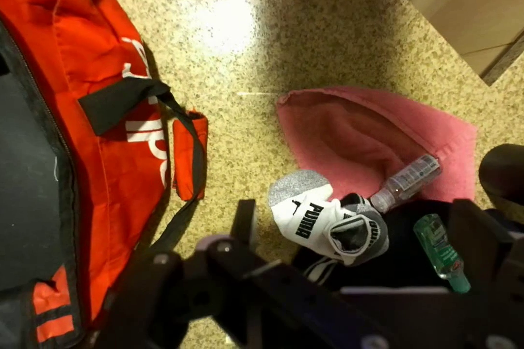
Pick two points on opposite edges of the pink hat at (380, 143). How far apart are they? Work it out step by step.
True span: about 25.3 cm
Opposite edges: (286, 140), (474, 146)
Span in pixels = sqrt((474 - 286)^2 + (146 - 140)^2) = 188 px
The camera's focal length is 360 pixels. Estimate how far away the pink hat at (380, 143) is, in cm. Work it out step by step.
Distance = focal length * true span / span in pixels = 360 * 25.3 / 188 = 48.4 cm
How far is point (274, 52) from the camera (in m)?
0.438
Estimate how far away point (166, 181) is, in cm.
43.5
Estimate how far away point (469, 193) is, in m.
0.492
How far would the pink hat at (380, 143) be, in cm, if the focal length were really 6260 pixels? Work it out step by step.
Distance = focal length * true span / span in pixels = 6260 * 25.3 / 188 = 842.4 cm
